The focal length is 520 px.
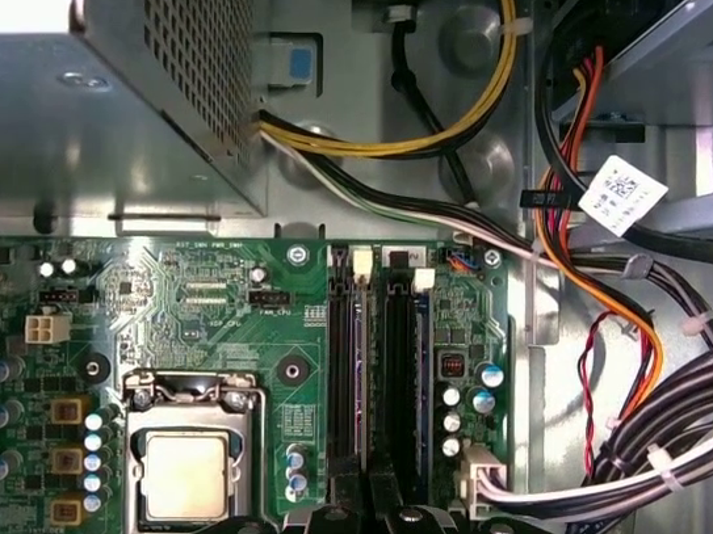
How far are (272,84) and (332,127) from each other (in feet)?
0.097

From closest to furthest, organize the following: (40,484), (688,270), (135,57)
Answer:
(135,57) → (40,484) → (688,270)

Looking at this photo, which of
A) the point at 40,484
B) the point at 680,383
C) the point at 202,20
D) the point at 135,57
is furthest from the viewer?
the point at 40,484

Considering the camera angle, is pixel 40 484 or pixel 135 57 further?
pixel 40 484

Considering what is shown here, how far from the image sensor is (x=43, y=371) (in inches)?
7.40

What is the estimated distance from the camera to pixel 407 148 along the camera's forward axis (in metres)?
0.174

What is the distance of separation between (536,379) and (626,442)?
58mm

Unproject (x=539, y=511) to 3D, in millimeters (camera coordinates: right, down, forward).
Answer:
(52, 69, 148)

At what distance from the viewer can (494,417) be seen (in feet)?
0.628

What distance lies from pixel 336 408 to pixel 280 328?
1.41 inches

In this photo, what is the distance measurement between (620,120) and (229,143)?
0.150m

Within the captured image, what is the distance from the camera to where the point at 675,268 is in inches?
8.65

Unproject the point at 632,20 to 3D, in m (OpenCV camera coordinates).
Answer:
(0.073, -0.065, 0.141)

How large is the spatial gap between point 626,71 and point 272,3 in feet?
0.437

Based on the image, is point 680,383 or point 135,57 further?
point 680,383

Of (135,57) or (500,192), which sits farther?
(500,192)

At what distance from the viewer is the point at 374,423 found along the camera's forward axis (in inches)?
7.29

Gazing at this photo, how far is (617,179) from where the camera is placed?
11.6cm

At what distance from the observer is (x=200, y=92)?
10.5 cm

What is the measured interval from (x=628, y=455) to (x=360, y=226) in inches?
4.53

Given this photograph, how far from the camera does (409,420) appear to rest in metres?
0.181

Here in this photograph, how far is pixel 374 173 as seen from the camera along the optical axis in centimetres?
20.1

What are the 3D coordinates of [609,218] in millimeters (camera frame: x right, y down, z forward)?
(61, -12, 129)
